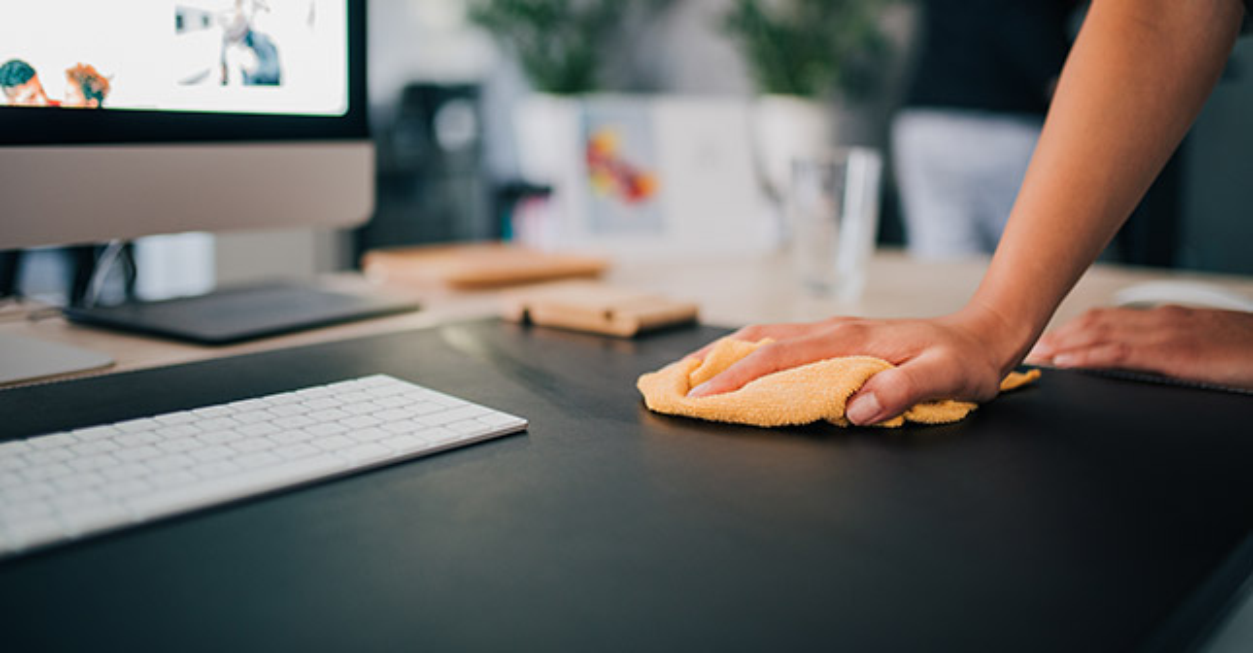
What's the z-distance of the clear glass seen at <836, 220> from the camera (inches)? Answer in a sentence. The clear glass seen at <836, 220> sits about 44.3 in away.
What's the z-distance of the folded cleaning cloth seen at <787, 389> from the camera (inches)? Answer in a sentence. The folded cleaning cloth seen at <787, 389> sits about 26.4 in away.
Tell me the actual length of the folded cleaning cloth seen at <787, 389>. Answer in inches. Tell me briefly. Approximately 8.1 in.
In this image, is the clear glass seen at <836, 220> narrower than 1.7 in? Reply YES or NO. NO
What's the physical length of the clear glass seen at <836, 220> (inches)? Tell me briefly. close to 5.0 in
